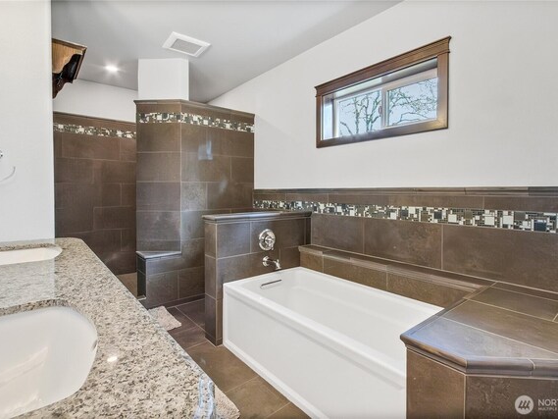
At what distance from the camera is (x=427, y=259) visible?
2.04 m

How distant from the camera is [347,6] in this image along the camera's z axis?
2.28 metres

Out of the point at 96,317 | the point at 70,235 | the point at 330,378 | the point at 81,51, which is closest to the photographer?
the point at 96,317

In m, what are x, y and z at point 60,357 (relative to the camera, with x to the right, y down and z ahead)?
(-0.54, 0.37, 0.75)

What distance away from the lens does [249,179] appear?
375cm

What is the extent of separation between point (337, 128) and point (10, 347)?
261 cm

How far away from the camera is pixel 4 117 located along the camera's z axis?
1727 mm

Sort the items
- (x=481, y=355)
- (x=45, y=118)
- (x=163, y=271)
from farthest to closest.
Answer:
(x=163, y=271)
(x=45, y=118)
(x=481, y=355)

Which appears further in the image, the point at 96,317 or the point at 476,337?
the point at 476,337

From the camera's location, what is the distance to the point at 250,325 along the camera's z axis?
2.08 metres

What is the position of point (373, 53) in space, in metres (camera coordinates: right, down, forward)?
(0.79, -1.31, 2.41)

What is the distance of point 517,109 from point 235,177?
2.78 meters

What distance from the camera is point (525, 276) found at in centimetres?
161

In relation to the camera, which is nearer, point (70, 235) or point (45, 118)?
point (45, 118)

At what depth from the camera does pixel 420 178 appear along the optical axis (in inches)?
82.5

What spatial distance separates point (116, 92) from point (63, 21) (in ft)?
4.96

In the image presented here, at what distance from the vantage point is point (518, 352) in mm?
949

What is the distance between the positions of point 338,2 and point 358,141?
1080 millimetres

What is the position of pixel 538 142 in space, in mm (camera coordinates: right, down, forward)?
(1455, -373, 1562)

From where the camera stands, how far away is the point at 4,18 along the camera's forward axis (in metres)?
1.72

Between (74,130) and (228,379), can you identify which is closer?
(228,379)

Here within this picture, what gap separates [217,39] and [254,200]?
71.3 inches

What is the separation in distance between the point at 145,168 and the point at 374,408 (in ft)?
9.93
